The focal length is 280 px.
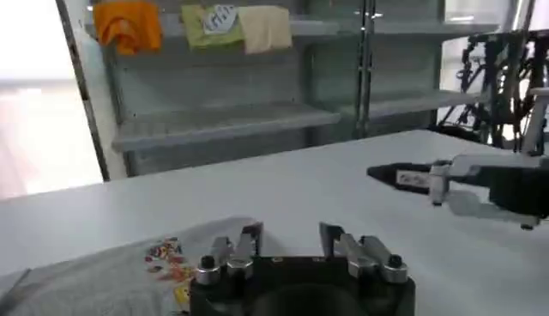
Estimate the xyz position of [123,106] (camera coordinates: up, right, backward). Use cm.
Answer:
(24.1, -67.2, -124.3)

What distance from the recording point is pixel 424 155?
0.54 metres

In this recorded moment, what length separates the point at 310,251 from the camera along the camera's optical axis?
29.2 cm

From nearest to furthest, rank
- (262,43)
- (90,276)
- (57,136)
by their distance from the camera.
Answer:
(90,276)
(262,43)
(57,136)

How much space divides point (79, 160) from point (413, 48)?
197.9 cm

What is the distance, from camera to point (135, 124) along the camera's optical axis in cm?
115.7

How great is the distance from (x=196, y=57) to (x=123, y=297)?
123.7 centimetres

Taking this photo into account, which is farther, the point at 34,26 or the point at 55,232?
the point at 34,26

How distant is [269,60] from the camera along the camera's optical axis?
142.1cm

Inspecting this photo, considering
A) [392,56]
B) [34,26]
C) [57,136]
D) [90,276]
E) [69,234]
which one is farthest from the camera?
[392,56]

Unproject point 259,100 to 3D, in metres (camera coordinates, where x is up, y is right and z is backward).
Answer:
(0.318, -0.082, -1.467)

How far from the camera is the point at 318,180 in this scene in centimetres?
45.2

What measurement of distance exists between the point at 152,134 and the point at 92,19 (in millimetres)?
390

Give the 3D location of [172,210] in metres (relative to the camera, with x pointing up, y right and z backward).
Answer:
(-0.066, -0.138, -0.380)

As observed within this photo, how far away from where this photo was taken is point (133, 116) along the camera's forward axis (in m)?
1.27

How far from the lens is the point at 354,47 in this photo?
1.16 meters

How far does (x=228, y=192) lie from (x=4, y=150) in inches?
60.09

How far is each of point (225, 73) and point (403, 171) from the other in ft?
4.17

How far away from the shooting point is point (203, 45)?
940 mm

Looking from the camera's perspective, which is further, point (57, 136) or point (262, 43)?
point (57, 136)

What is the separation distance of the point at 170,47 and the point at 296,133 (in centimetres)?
74.6

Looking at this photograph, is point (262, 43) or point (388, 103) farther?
point (388, 103)

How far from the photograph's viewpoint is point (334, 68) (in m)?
1.48
